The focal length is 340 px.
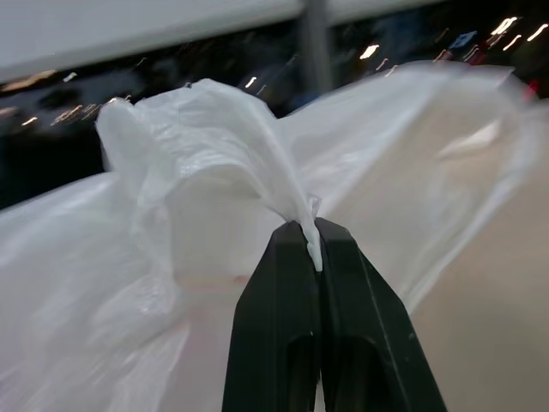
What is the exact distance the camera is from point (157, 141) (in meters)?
0.11

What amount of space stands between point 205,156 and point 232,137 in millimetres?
12

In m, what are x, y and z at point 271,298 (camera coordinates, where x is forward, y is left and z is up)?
(0.066, 0.001, -0.017)

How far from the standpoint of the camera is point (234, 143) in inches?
4.16

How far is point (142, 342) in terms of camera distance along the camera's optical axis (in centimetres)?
11.9

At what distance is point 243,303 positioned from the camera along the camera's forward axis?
69mm

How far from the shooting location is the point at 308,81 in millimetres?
943

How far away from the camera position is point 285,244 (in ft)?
0.26

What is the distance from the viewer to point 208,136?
111 millimetres

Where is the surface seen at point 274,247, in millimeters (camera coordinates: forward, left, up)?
(79, 0, -9)

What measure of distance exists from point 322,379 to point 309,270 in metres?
0.02

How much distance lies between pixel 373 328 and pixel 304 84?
971mm

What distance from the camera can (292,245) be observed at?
79mm

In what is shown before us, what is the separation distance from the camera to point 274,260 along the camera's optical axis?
7.5 cm

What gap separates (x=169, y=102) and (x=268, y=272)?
0.236ft

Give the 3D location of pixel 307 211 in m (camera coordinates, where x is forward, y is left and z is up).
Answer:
(0.088, -0.008, -0.001)

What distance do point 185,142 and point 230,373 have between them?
0.08m
